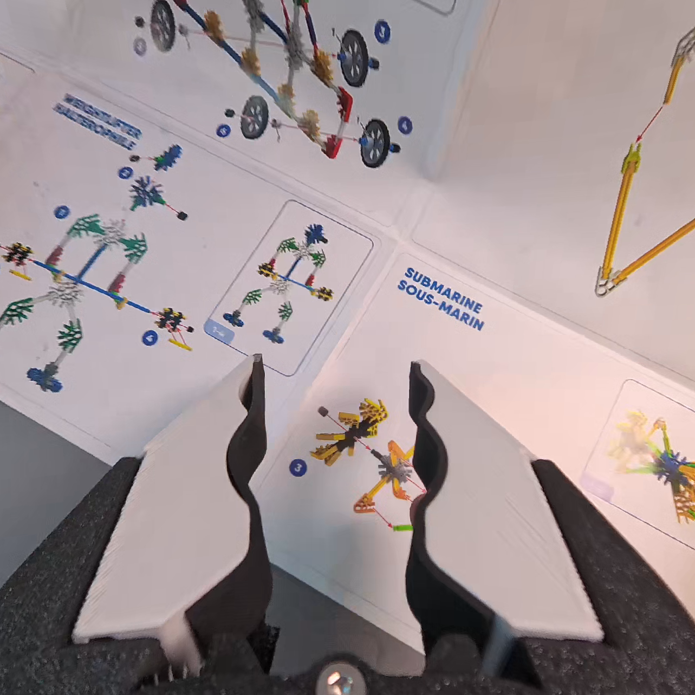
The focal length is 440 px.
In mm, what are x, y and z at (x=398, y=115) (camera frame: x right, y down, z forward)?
(21, -92, 195)

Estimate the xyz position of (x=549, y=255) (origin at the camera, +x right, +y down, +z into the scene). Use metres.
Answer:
(0.084, -0.036, 0.192)

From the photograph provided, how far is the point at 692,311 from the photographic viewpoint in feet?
0.58

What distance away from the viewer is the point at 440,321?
0.19m

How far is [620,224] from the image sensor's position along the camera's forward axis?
17.9cm

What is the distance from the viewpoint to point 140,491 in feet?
0.27

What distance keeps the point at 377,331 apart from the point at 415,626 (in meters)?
0.12

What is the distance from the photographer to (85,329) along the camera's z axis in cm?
18.6

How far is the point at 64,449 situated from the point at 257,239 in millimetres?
120

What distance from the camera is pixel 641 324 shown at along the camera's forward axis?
18.6 cm

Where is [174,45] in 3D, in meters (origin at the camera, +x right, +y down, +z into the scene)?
(-0.080, -0.135, 0.222)

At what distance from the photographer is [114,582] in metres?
0.06

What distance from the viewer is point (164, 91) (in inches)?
8.96

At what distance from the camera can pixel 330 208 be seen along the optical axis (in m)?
0.21
